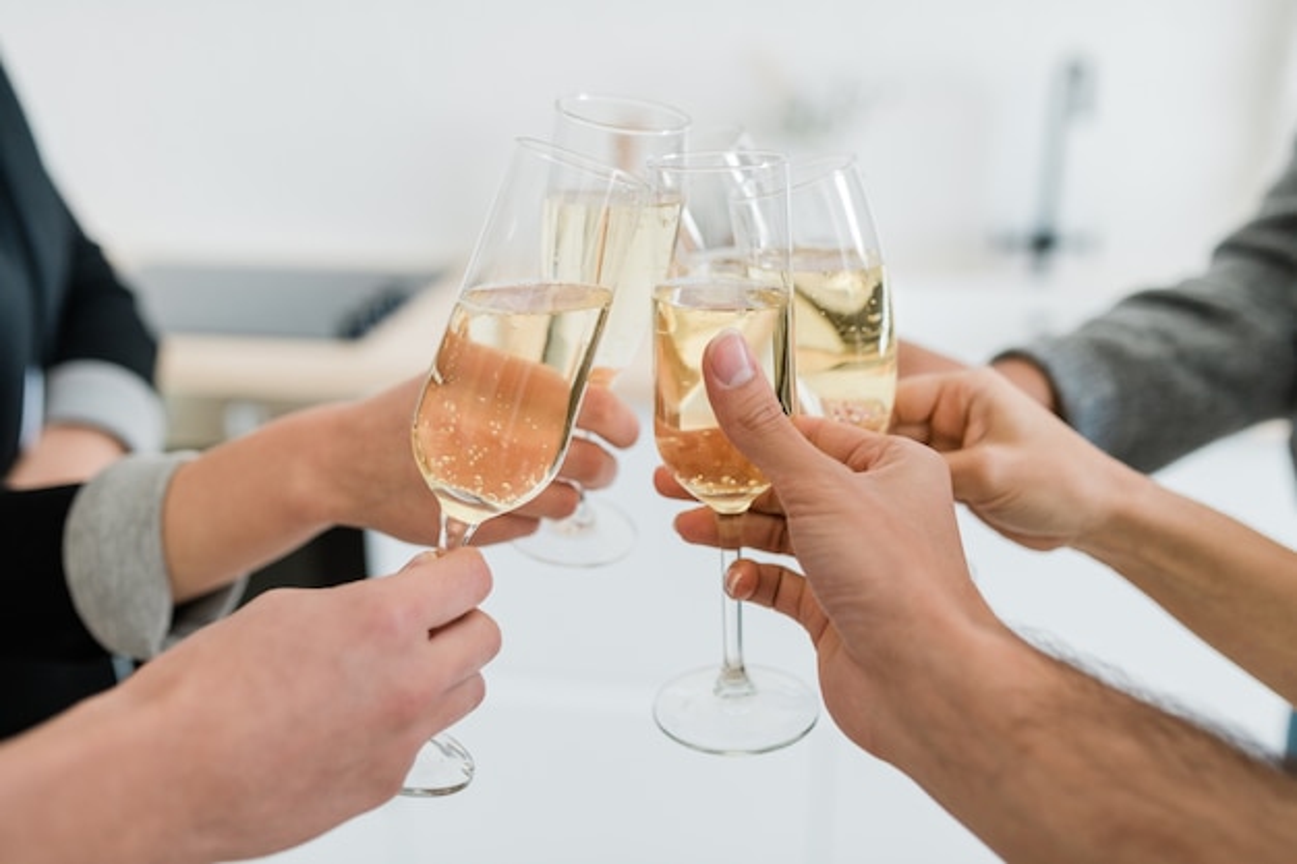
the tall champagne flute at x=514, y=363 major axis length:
22 cm
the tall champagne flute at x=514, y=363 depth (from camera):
61 cm
